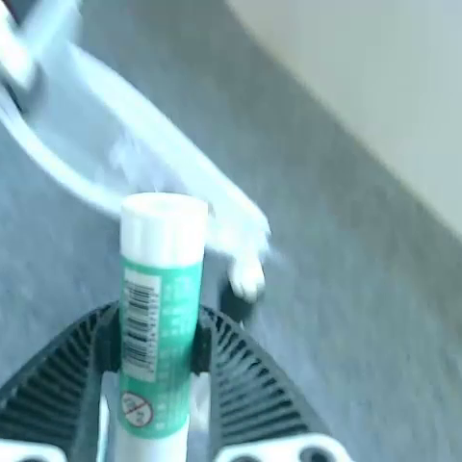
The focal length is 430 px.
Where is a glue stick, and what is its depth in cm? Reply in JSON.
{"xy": [162, 225], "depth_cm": 10.1}
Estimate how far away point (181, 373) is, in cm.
11.6
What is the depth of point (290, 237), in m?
0.369
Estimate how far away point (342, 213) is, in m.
0.404
